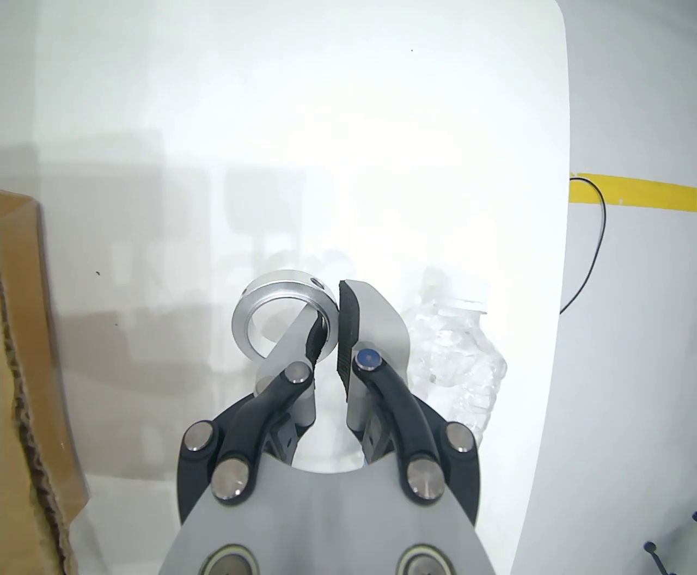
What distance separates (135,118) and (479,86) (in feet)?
0.768

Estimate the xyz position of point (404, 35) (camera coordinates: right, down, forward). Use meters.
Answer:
(0.044, -0.183, 0.171)

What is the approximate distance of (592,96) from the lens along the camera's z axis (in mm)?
747

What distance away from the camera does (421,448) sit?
0.220 ft

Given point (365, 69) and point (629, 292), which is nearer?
point (365, 69)

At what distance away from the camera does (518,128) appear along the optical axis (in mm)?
187

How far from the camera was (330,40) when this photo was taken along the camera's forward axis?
0.534 feet

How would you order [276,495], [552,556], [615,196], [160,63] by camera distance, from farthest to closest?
[552,556] → [615,196] → [160,63] → [276,495]

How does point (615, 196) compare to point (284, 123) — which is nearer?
point (284, 123)

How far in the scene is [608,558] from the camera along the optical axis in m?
1.069

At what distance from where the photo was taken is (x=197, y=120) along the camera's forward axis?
0.517ft

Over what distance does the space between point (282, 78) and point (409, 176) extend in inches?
4.06

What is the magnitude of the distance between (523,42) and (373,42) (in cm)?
13.0

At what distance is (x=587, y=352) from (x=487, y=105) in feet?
3.282

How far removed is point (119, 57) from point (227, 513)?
0.250 meters

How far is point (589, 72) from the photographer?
74.3 cm

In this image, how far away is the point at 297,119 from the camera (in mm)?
165

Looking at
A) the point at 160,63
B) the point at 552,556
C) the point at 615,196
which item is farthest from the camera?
the point at 552,556

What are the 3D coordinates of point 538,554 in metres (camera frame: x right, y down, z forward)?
(0.790, 1.034, 0.985)

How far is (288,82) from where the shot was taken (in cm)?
16.1

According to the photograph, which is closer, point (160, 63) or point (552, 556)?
point (160, 63)

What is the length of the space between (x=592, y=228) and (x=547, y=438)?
2.293 ft

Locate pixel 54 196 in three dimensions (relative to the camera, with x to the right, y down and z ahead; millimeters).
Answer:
(-183, -63, 155)
